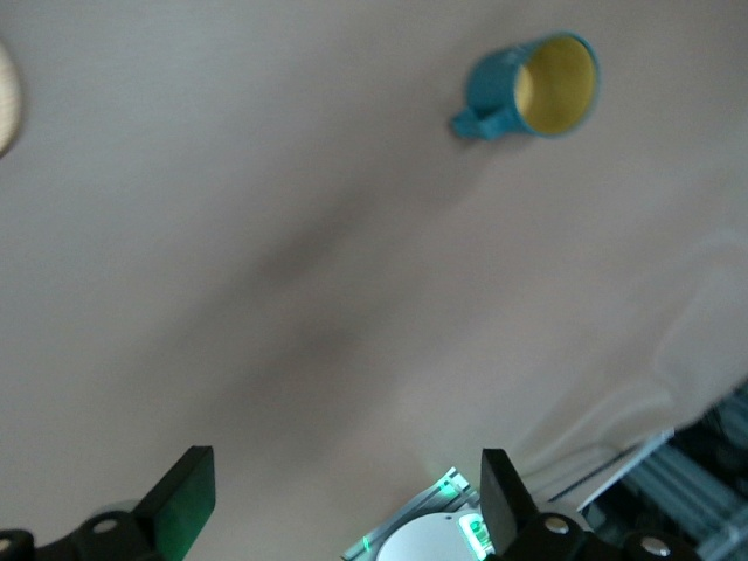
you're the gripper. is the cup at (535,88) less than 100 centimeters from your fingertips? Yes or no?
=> Yes.
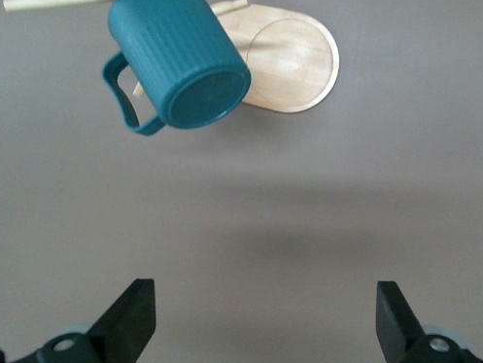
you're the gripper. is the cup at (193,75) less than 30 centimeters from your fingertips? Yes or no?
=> Yes.
